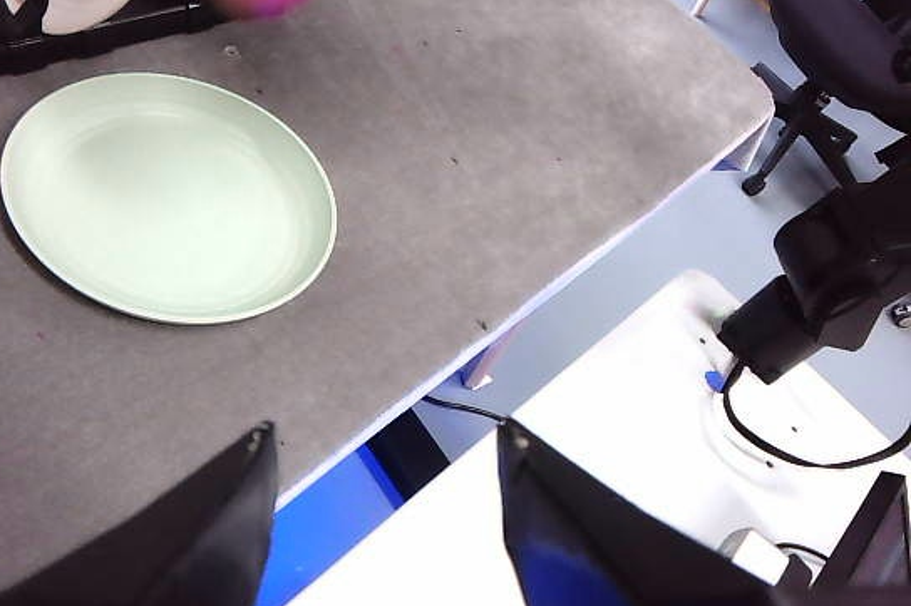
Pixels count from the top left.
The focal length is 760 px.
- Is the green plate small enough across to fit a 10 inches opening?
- Yes.
